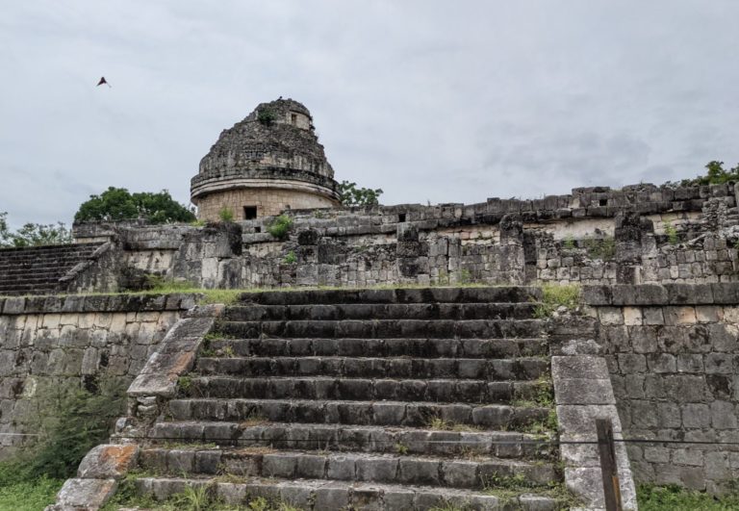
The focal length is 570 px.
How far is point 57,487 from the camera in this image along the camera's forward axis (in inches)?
261

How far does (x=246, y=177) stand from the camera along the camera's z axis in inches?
870

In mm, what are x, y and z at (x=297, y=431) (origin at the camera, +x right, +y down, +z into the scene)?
(-678, 1665, 5375)

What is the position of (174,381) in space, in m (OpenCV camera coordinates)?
(-2.08, 1.35, 6.07)

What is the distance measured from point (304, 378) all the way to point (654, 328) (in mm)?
3942

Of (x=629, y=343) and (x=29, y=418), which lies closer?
(x=629, y=343)

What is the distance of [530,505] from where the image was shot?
4285mm

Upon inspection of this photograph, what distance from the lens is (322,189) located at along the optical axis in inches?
923

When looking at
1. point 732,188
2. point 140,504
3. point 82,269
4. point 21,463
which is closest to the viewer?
point 140,504

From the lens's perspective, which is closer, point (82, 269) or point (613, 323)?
point (613, 323)

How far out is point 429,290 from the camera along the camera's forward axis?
7.00m

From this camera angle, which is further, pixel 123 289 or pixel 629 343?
pixel 123 289

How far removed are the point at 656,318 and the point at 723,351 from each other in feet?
2.39

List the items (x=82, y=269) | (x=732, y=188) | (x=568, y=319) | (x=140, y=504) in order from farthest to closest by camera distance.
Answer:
(x=82, y=269)
(x=732, y=188)
(x=568, y=319)
(x=140, y=504)

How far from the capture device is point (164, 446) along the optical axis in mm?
5543

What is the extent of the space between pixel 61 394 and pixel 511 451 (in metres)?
6.25

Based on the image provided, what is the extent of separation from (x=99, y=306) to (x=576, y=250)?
9.53 metres

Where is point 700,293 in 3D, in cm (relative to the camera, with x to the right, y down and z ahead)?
(366, 41, 628)

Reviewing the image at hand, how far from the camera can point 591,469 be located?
4418mm

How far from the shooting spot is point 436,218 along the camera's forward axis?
16.3 m

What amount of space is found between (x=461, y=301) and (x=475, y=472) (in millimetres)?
2552

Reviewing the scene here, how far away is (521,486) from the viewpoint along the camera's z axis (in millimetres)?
4535

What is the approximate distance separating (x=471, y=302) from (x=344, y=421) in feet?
7.35
